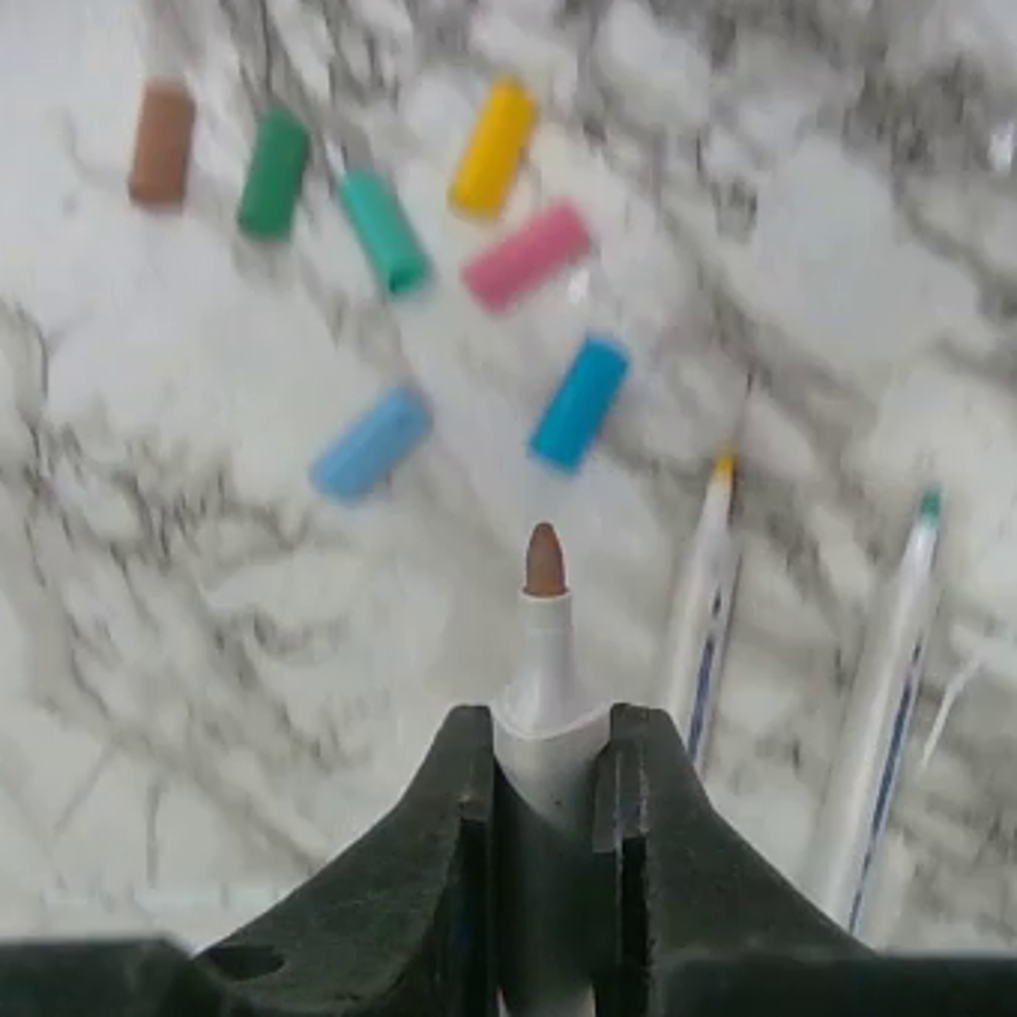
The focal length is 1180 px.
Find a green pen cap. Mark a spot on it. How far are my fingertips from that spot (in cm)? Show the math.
Where the fingertips would meet: at (564, 727), depth: about 14.9 cm
Green pen cap: at (384, 231), depth: about 28.3 cm
Ahead = object depth - fingertip depth = 28.3 - 14.9 = 13.4 cm
Right of the fingertips: about -5.0 cm
Down from the fingertips: about -10.3 cm
Distance = sqrt(ahead^2 + right^2 + down^2) = sqrt(13.4^2 + (-5.0)^2 + (-10.3)^2) = 17.6 cm
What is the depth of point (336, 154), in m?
0.298
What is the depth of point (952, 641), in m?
0.248
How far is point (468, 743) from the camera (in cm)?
12.6
